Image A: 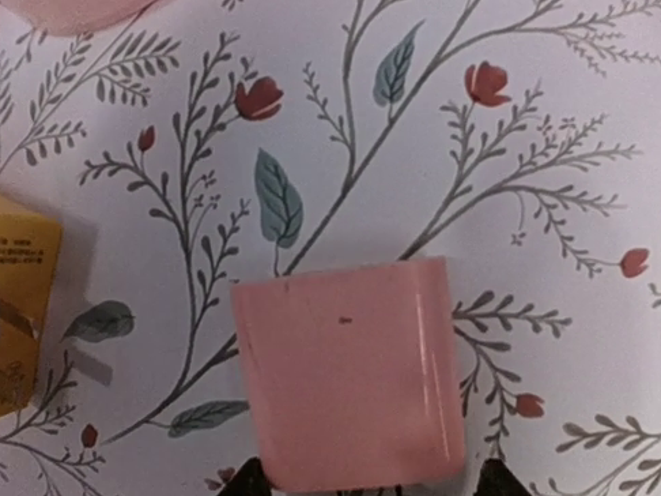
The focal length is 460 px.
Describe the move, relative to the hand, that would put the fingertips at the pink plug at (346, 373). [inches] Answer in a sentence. For the tool tip to get to the pink plug at (346, 373), move it 0.2 in left, 1.3 in up and 0.0 in forward.
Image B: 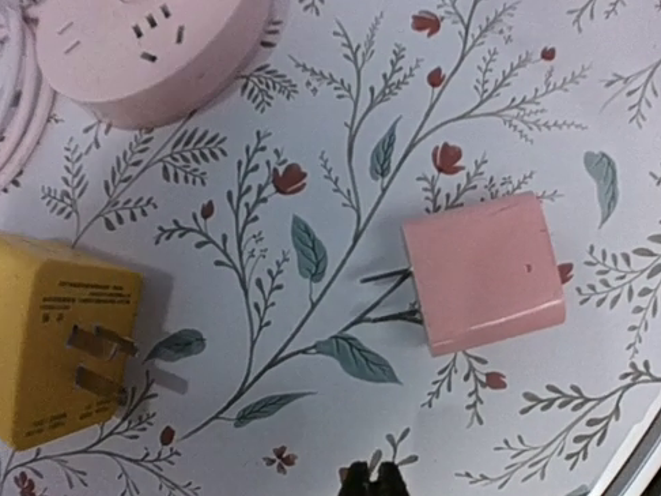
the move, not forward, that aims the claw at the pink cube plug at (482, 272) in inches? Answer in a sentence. Relative to where the gripper currently aims, the pink cube plug at (482, 272) lies 1.2 in right and 1.0 in up.
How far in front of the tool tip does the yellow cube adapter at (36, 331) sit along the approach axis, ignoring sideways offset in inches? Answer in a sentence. Looking down the gripper's axis, the fingertips are behind the yellow cube adapter at (36, 331) by 0.9 in.
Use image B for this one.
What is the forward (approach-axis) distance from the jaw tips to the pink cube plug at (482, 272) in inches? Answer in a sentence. The axial distance from the jaws to the pink cube plug at (482, 272) is 2.0 in.
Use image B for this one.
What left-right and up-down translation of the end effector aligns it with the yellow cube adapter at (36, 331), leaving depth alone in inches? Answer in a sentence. In its own frame, the gripper should go toward the yellow cube adapter at (36, 331) by 3.7 in left and 0.8 in up.
